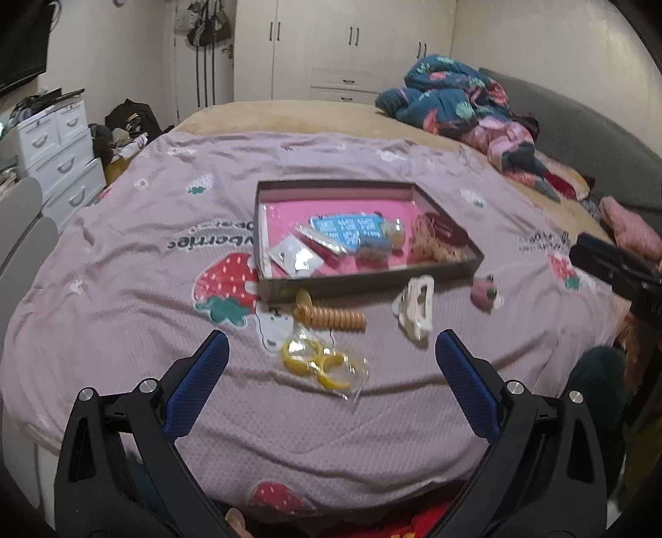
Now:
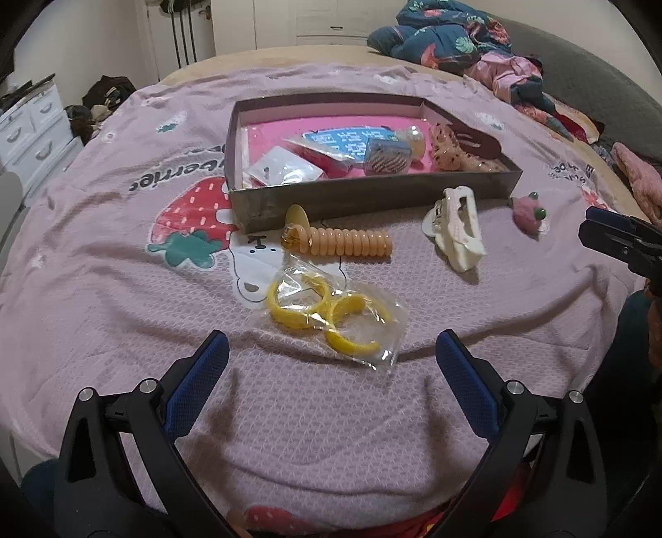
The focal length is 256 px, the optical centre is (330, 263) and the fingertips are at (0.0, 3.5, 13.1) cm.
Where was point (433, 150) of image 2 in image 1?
[412, 239]
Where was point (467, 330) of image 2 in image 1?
[412, 380]
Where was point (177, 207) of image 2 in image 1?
[213, 274]
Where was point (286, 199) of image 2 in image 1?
[298, 286]
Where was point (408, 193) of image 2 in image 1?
[384, 281]
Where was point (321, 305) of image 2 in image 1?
[316, 358]
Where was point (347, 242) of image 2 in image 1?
[336, 319]
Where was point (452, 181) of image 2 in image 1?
[421, 270]
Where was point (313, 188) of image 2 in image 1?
[316, 279]
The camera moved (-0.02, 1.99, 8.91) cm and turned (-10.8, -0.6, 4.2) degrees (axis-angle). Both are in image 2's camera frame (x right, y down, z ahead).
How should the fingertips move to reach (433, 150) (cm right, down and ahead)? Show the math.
In image 1: (412, 239)
Lens distortion: too large to triangulate
Estimated depth ≈ 26.1 cm
Right of the camera ≈ 12.1 cm
Down from the camera ≈ -13.2 cm
Offset = (right, down, depth) - fingertips = (12.1, -13.2, 26.1) - (0.0, 3.5, 13.1) = (12.1, -16.7, 13.0) cm
Between the fingers? no
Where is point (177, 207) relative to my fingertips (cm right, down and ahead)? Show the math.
In image 1: (213, 274)
Lens distortion: too large to triangulate
Estimated depth ≈ 20.0 cm
Right of the camera ≈ -14.0 cm
Down from the camera ≈ -5.1 cm
Offset = (right, down, depth) - fingertips = (-14.0, -5.1, 20.0) - (0.0, 3.5, 13.1) = (-14.0, -8.6, 6.9) cm
Between the fingers? no
